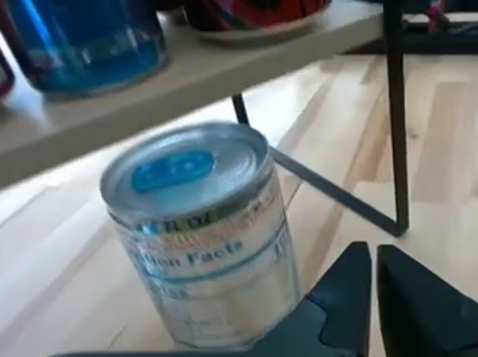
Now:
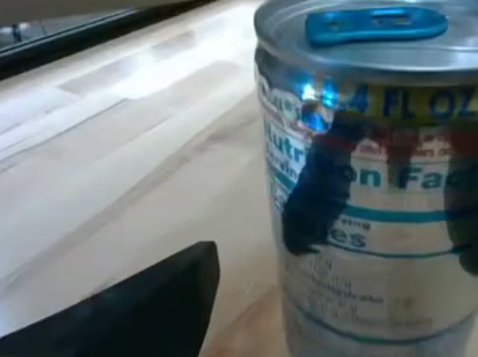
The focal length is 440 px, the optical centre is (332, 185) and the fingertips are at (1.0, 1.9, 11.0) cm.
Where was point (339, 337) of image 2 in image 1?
[200, 349]
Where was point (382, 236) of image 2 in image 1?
[192, 289]
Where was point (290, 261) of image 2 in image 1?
[158, 311]
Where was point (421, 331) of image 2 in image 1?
[246, 335]
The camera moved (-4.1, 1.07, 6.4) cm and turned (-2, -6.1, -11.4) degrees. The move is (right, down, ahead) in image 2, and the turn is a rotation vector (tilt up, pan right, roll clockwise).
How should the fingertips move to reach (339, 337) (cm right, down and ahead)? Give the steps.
Same point in image 1: (200, 349)
Lens distortion: small
With the camera's turn undone = (200, 349) rotated by (2, 6.1, 11.4) degrees = (224, 304)
Disparity in x = 224 − 339 = -115 px
Pixels from centre = 224 − 332 = -108 px
Depth = (focal length × move right − pixels from centre × move ahead) ÷ disparity = (440 × (-4.1) − (-108) × 6.4) ÷ (-115) = (-1804 − (-691.2)) ÷ (-115) = -1112.8 ÷ (-115) = 9.7 cm
Right of the camera = (x − centre x) × depth ÷ focal length = (339 − 332) × 9.7 ÷ 440 = 0.2 cm
Down from the camera = (y − centre y) × depth ÷ focal length = (337 − 185) × 9.7 ÷ 440 = 3.4 cm
Offset = (right, down, depth) − fingertips = (0.2, 3.4, 9.7) − (1.0, 1.9, 11.0) = (-0.8, 1.5, -1.3) cm
Between the fingers? yes
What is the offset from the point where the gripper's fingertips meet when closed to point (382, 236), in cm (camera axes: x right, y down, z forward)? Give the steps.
Same point in image 1: (192, 289)
Lens distortion: small
With the camera's turn undone = (192, 289) rotated by (2, 6.1, 11.4) degrees = (227, 246)
Disparity in x = 227 − 382 = -155 px
Pixels from centre = 227 − 332 = -105 px
Depth = (focal length × move right − pixels from centre × move ahead) ÷ disparity = (440 × (-4.1) − (-105) × 6.4) ÷ (-155) = (-1804 − (-672)) ÷ (-155) = -1132 ÷ (-155) = 7.3 cm
Right of the camera = (x − centre x) × depth ÷ focal length = (382 − 332) × 7.3 ÷ 440 = 0.8 cm
Down from the camera = (y − centre y) × depth ÷ focal length = (236 − 185) × 7.3 ÷ 440 = 0.8 cm
Offset = (right, down, depth) − fingertips = (0.8, 0.8, 7.3) − (1.0, 1.9, 11.0) = (-0.2, -1.1, -3.7) cm
Between the fingers? no
